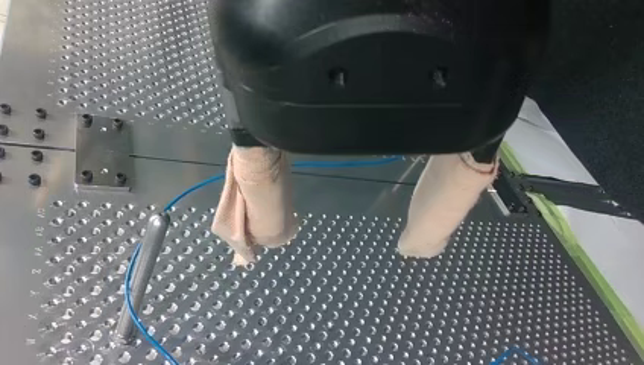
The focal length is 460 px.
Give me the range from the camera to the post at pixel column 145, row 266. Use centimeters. 29.8cm or so.
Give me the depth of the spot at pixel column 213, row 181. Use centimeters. Approximately 52.2cm.
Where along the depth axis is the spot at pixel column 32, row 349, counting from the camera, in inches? It's about 13.3in away.
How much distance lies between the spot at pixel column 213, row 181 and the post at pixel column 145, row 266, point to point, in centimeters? Estimated: 23.3cm.
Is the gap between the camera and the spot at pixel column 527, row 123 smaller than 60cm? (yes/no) no
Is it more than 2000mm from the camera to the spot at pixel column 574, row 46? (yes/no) no
